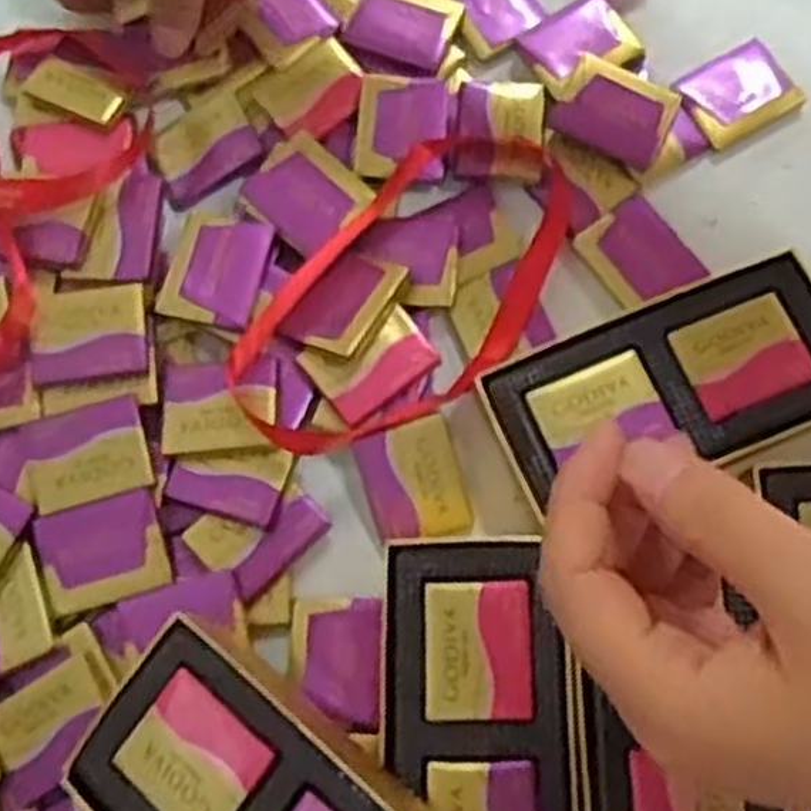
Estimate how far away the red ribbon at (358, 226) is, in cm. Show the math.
Edge pixels: (553, 156), (273, 445)
Actual size ≈ 13.6 cm
Size in pixels = √((553 − 273)² + (445 − 156)²) = 402 px
Focal length ≈ 1100 px
Distance from the camera = focal length × actual size ÷ size in pixels = 1100 × 13.6 ÷ 402 = 37.2 cm
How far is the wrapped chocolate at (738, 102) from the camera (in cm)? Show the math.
Edge pixels: (693, 120), (784, 70)
Actual size ≈ 3.9 cm
Size in pixels = √((784 − 693)² + (120 − 70)²) = 104 px
Distance from the camera = focal length × actual size ÷ size in pixels = 1100 × 3.9 ÷ 104 = 41.2 cm
